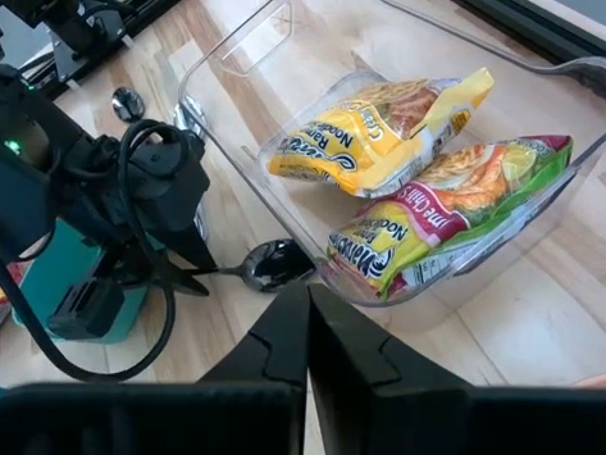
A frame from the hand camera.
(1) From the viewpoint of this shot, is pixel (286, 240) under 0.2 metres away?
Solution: nope
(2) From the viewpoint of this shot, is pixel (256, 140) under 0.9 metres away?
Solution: yep
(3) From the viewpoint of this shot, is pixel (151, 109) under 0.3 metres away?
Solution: nope
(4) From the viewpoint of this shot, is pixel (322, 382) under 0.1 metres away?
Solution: yep
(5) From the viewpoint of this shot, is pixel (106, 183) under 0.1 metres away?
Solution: nope
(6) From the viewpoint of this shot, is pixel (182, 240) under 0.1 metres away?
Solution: nope
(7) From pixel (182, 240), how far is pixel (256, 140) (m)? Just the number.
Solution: 0.14
